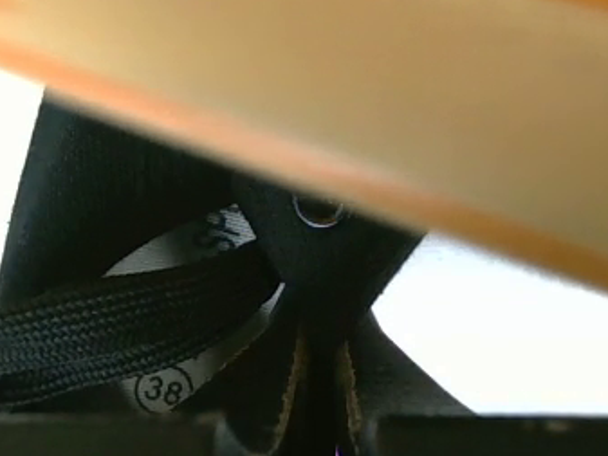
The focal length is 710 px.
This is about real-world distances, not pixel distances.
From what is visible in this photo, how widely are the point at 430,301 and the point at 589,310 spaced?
0.043 meters

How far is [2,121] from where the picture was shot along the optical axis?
229mm

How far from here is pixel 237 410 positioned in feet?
0.275

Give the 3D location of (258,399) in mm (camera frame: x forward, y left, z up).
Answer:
(86, 5, -20)

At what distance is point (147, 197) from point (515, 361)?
111 mm

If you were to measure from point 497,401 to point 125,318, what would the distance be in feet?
0.373

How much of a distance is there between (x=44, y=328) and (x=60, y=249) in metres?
0.023

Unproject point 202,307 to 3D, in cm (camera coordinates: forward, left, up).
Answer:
(14.6, 2.0, -1.6)

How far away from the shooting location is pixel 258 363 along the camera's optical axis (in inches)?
3.88

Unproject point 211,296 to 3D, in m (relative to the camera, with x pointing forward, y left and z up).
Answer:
(0.147, 0.019, -0.014)

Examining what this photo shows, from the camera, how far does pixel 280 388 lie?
0.292 ft

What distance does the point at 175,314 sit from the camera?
14.5cm

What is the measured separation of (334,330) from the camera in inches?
4.42

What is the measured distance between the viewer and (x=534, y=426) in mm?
35

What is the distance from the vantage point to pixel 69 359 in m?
0.145

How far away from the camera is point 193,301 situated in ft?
0.479
